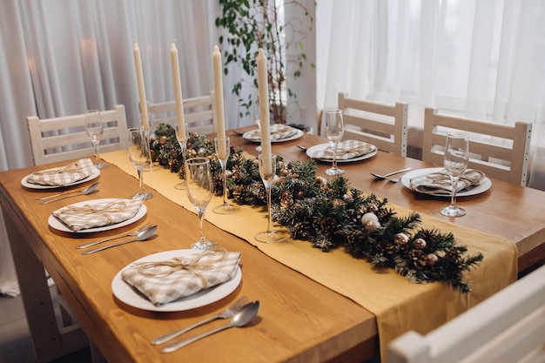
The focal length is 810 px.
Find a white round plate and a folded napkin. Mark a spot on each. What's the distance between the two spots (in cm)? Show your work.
White round plate: at (172, 305), depth ≈ 152.1 cm
Folded napkin: at (181, 274), depth ≈ 158.9 cm
Difference in the image plane ≈ 5.2 cm
Depth difference = 158.9 − 152.1 = 6.8 cm
Straight-line distance = √(difference in the image plane² + depth difference²) = √(5.2² + 6.8²) = 8.6 cm
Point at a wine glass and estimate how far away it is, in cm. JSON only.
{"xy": [199, 194], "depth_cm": 174.4}
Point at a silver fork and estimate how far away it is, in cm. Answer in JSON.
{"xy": [204, 321], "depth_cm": 149.0}
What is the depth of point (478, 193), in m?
2.076
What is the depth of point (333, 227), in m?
1.789
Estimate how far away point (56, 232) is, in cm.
195.0
